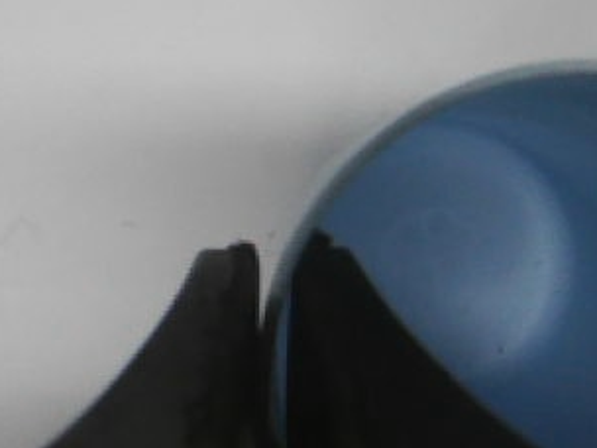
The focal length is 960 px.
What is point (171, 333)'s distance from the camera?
0.101 m

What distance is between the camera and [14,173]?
0.632 feet

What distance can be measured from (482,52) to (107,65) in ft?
0.252

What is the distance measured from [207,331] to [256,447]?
0.053 feet

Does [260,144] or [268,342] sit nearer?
[268,342]

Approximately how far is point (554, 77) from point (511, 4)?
3.0 centimetres

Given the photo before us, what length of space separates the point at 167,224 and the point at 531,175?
0.072m

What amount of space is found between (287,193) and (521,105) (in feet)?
0.161

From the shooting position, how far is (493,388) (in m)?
0.193

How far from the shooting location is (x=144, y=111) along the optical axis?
0.193 m

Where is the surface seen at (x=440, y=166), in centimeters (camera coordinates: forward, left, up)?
(18.8, -2.8, 1.1)

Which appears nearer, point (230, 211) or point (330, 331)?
point (330, 331)

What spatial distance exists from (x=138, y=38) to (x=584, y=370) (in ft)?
0.348

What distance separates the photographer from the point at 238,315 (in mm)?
105

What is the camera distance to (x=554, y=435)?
0.595 ft

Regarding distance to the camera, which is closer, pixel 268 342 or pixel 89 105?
pixel 268 342

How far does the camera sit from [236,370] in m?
0.095

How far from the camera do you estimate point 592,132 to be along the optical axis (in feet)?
0.582

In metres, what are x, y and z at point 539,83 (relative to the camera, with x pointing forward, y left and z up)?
(0.174, -0.044, 0.025)

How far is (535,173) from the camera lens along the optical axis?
187mm

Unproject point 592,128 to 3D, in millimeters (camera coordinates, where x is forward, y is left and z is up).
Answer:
(177, -54, 17)
